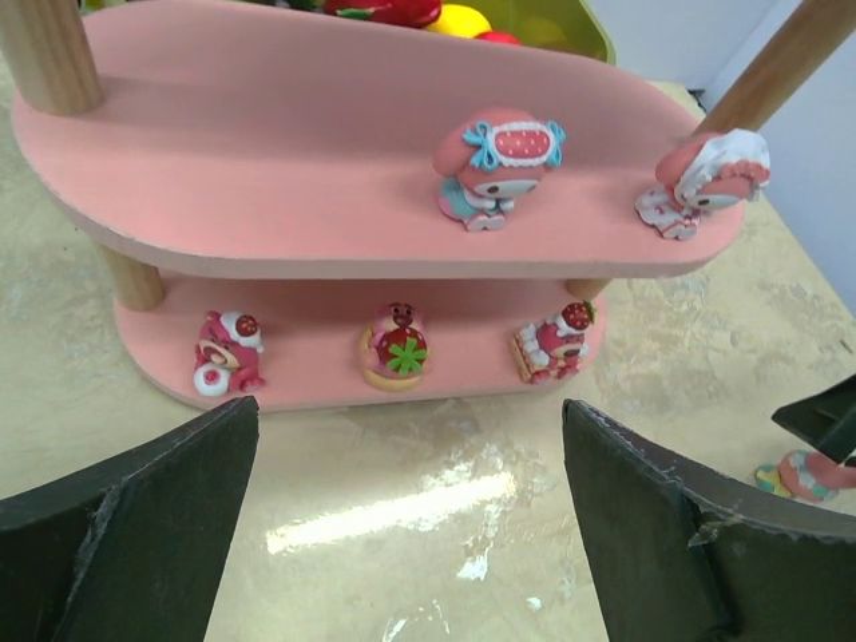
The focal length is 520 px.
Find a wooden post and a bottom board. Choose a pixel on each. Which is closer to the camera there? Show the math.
Wooden post: pixel (819, 26), depth ≈ 26.2 cm
Bottom board: pixel (313, 321), depth ≈ 38.7 cm
Compare the depths: 26.2 < 38.7
Closer: wooden post
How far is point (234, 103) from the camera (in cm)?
24.8
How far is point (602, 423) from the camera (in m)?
0.12
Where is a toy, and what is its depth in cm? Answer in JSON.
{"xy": [717, 170], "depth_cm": 24.1}
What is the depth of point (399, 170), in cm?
25.6
